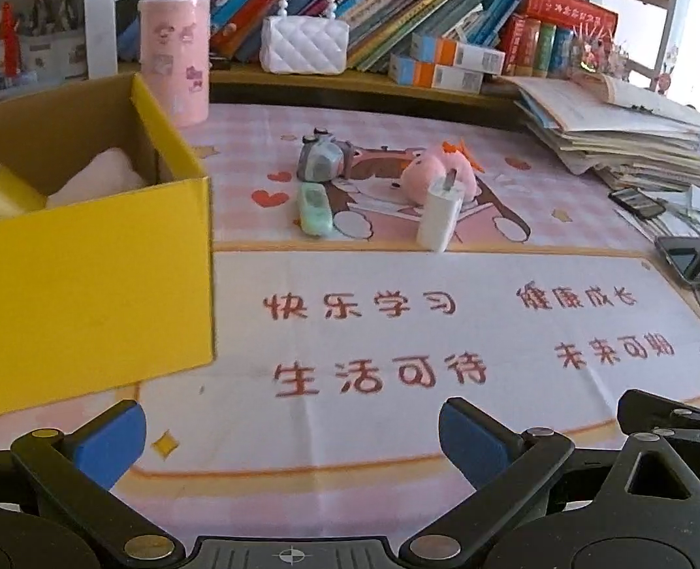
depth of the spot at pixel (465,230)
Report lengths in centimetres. 45.1 cm or so.
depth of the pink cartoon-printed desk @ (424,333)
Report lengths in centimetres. 32.9 cm or so.
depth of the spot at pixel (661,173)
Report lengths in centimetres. 61.4 cm or so.
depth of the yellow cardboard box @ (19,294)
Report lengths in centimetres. 18.1 cm or so.
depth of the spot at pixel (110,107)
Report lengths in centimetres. 34.0 cm or so.
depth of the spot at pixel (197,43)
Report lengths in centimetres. 50.9 cm or so.
